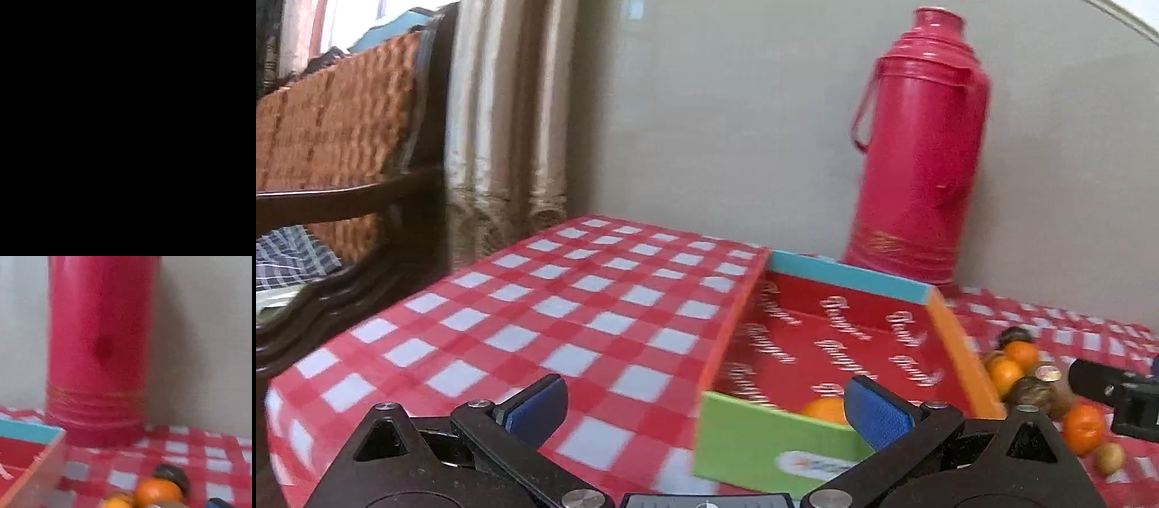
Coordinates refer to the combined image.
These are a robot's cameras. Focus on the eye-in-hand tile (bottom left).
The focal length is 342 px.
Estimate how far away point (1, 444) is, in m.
0.384
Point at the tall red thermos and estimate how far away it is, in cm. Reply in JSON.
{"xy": [101, 320], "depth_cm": 37.1}
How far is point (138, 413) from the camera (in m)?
0.470
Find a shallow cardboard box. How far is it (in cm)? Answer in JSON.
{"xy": [21, 503], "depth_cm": 25.5}
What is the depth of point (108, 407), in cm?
43.8
